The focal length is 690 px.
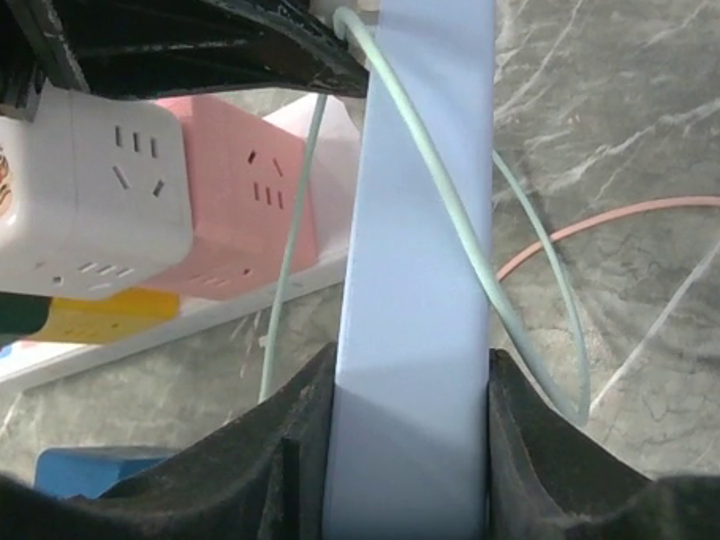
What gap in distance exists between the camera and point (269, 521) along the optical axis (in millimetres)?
85

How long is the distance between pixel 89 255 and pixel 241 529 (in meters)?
0.169

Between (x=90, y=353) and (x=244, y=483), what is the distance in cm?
33.7

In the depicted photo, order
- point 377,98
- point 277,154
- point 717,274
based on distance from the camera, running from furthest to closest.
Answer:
1. point 277,154
2. point 717,274
3. point 377,98

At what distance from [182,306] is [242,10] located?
0.644 feet

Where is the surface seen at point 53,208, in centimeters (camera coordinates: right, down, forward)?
(-8.6, -1.7, 20.5)

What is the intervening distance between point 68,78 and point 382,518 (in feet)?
0.472

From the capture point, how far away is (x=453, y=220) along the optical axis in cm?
13.1

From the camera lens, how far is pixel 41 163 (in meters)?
0.206

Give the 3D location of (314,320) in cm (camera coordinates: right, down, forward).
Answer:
(-2.0, 2.3, 31.8)

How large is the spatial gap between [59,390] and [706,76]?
384 millimetres

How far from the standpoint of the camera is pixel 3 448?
0.450 meters

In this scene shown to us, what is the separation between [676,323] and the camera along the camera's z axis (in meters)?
0.221

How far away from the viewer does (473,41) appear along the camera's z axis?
15.1 cm

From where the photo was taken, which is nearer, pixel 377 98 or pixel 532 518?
pixel 532 518

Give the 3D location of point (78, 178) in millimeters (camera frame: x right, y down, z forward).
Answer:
(-82, -27, 214)

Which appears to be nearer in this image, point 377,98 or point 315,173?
point 377,98

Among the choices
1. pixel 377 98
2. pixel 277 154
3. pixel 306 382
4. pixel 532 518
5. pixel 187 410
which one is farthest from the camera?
pixel 187 410

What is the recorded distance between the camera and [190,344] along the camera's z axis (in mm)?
365

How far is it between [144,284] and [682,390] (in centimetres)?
19.4

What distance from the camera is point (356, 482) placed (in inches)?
4.41

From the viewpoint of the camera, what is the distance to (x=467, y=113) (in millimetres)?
143

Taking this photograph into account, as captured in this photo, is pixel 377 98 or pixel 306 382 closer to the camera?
pixel 306 382
